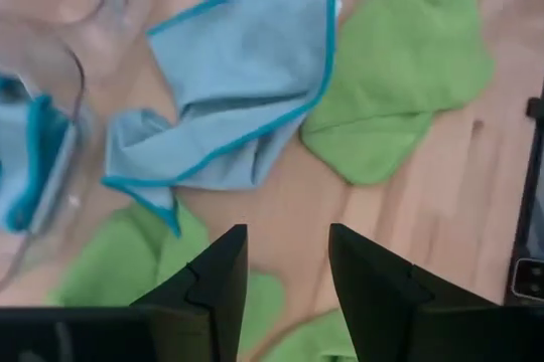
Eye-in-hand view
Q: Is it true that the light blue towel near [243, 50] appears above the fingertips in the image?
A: yep
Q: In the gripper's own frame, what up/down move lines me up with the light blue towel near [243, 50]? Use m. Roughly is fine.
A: up 0.07 m
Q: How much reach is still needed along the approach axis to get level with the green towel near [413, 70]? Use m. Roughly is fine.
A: 0.29 m
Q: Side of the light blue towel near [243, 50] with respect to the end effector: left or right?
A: left
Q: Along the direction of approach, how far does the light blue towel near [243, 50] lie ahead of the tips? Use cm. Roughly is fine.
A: 27 cm
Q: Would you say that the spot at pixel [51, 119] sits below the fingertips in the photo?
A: nope
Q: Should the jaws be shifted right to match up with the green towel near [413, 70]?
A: yep
